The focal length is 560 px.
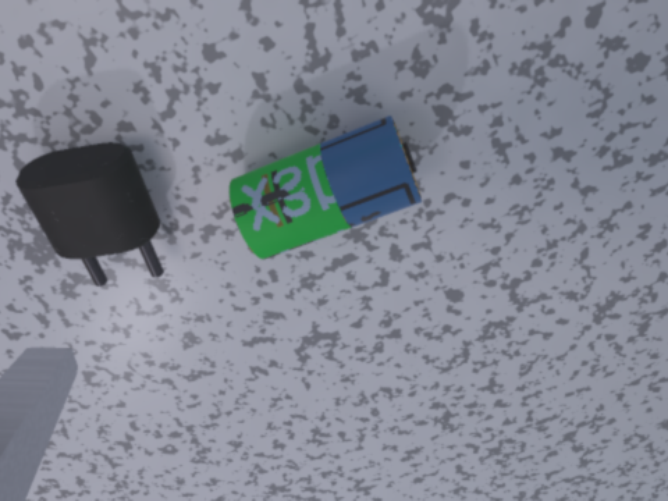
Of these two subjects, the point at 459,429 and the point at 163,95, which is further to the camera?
the point at 459,429

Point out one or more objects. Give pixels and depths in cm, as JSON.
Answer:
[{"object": "plug", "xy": [92, 205], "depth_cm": 15.3}, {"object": "battery", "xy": [324, 189], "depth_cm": 15.1}]

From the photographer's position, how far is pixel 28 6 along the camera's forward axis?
0.14 metres

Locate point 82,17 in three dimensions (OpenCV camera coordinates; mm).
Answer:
(-64, -60, 143)

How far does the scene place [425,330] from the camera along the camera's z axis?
0.22 m

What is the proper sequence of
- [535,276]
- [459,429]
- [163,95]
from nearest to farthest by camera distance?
1. [163,95]
2. [535,276]
3. [459,429]

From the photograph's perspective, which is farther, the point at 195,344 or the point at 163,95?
the point at 195,344

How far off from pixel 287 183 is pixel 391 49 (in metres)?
0.05

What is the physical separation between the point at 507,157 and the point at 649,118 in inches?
1.68

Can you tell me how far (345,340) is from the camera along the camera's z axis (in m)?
0.22

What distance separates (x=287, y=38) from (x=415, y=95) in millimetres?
40

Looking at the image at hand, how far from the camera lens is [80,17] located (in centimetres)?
14.3

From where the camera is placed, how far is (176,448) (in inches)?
10.27

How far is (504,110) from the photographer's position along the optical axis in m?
0.17

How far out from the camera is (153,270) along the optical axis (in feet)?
0.59

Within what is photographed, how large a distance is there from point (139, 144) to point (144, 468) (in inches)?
6.88

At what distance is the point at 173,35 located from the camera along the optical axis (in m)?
0.15

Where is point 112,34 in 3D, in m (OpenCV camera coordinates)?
(-0.058, -0.056, 0.146)
